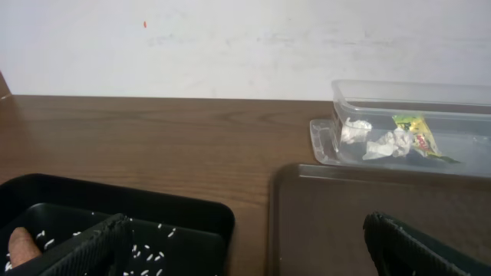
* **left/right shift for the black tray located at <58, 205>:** left 9.2 in
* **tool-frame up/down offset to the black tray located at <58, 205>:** down 5.4 in
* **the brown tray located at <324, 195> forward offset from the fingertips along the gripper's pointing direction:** 7.9 in
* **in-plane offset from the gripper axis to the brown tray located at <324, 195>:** right 4.2 in, down 5.8 in
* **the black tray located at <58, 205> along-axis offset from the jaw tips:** 6.5 in
